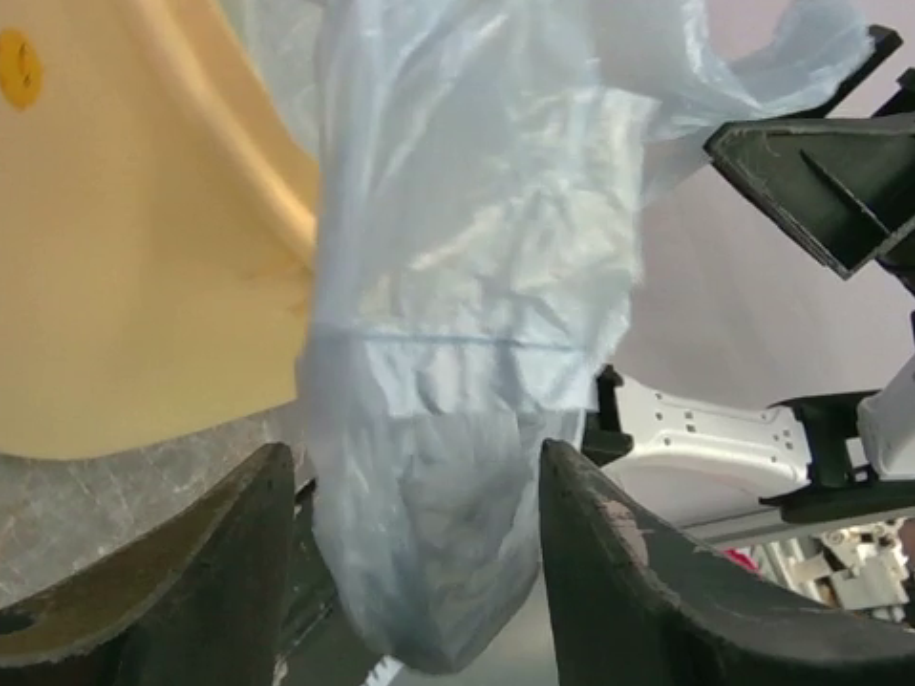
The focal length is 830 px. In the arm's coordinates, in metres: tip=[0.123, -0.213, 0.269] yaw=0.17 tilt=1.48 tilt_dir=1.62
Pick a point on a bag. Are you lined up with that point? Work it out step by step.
Bag: at (461, 279)
Spot straight below the gripper: (413, 461)
Offset right in the image ≈ -0.009 m, ignoring height (the point only appears right of the landing spot because of the viewpoint)
Offset up in the image ≈ 0.027 m
Image right, in the arm's axes = (cos(yaw), sin(yaw)) = (cos(0.17), sin(0.17)) = (0.986, 0.169)
Image up, in the arm's axes = (-sin(yaw), cos(yaw)) = (-0.169, 0.986)
Move = offset right · image right + offset up · image up = -0.009 · (0.986, 0.169) + 0.027 · (-0.169, 0.986) = (-0.013, 0.025) m
New position = tip + move = (0.123, -0.213) + (-0.013, 0.025) = (0.110, -0.188) m
Distance to move = √((-0.013)² + 0.025²) = 0.028 m
Lined up (within 0.02 m)? 0.028 ≥ 0.02, so no
